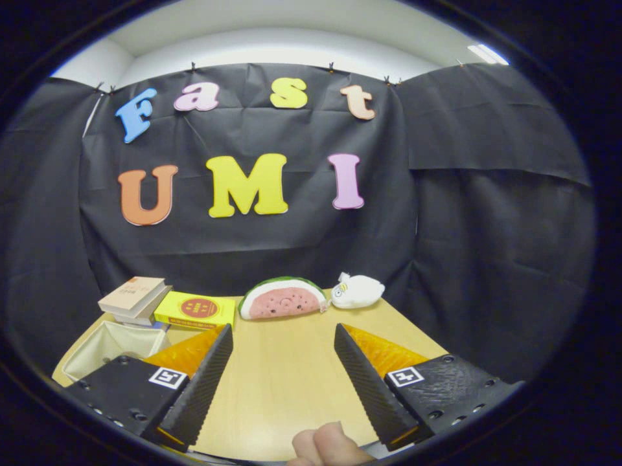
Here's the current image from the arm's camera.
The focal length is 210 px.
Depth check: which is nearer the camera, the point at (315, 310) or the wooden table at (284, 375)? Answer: the wooden table at (284, 375)
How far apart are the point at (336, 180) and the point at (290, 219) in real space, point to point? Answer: around 30.4 centimeters
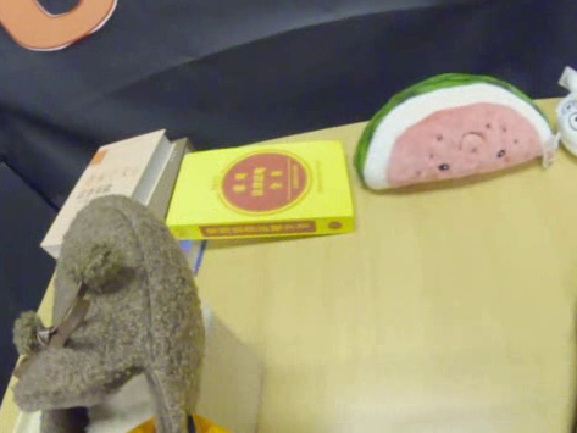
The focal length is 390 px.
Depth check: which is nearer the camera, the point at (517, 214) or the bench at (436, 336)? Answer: the bench at (436, 336)
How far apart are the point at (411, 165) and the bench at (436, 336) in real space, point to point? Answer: around 25.7 centimeters
